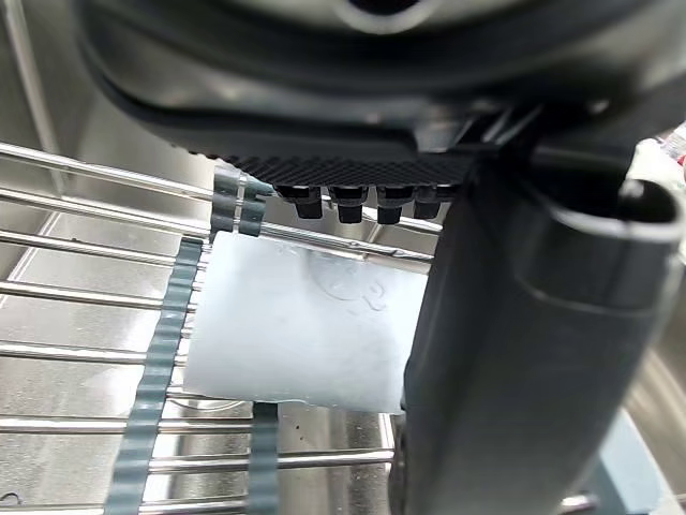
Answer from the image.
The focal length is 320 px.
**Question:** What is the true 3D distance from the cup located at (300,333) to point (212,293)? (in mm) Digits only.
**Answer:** 46

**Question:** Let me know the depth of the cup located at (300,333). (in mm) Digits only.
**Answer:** 158

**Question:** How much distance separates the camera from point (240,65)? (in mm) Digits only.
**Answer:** 44

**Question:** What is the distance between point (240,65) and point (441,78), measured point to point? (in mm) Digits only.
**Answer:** 27

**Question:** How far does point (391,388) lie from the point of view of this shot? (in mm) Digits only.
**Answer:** 161

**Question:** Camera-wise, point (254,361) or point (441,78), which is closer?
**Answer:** point (441,78)

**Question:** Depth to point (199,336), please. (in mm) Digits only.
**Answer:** 144

